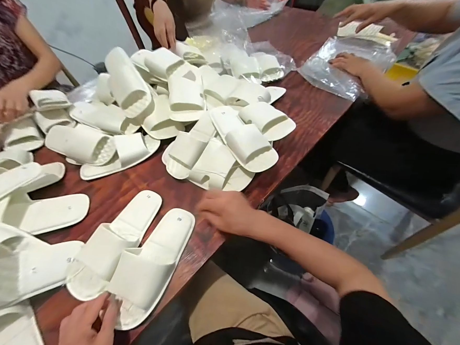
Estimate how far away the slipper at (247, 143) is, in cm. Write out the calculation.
Edge pixels: (220, 106), (266, 169)
Actual span parallel to the image plane: about 19.2 cm
Span in the image = sqrt((266 - 220)^2 + (169 - 106)^2) = 78 px
Focal length: about 190 px
Distance from the camera = focal length * actual span / span in the image = 190 * 19.2 / 78 = 46.8 cm
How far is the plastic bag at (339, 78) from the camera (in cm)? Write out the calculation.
Edge pixels: (297, 71), (395, 57)
Actual span parallel to the image plane: about 39.0 cm
Span in the image = sqrt((395 - 297)^2 + (71 - 57)^2) = 99 px
Distance from the camera = focal length * actual span / span in the image = 190 * 39.0 / 99 = 74.8 cm
